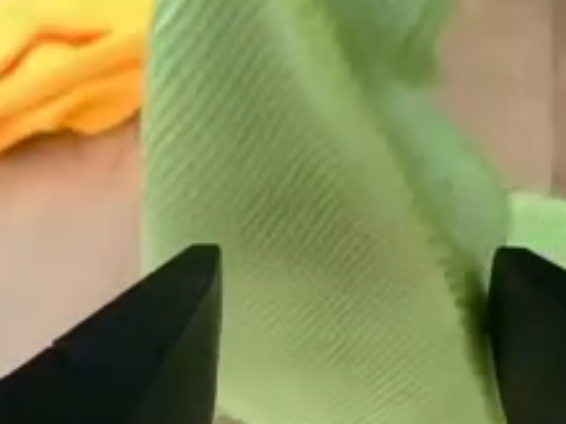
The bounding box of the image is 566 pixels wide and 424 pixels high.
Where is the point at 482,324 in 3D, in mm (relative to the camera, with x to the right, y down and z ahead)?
(28, 15, 118)

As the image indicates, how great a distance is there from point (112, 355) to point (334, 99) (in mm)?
46

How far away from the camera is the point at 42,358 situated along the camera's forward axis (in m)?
0.074

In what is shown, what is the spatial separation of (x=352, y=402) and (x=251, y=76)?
62 millimetres

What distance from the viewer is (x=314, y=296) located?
129 mm

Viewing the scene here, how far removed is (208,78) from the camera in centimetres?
11.1

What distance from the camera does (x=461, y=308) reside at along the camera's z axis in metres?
0.116

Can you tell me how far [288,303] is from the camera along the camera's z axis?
5.23 inches

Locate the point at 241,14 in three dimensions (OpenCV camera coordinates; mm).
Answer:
(-5, -25, 104)

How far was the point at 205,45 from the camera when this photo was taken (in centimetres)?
10.9

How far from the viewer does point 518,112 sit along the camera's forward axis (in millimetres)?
357

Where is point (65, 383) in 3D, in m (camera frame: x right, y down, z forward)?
(-0.018, 0.014, 0.070)

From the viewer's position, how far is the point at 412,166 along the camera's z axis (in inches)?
4.40

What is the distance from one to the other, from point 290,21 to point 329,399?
72 mm

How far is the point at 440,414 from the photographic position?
13.3cm

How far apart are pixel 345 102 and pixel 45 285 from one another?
0.826 feet

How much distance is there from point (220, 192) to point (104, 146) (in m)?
0.273

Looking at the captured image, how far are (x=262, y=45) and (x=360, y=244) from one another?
32 millimetres
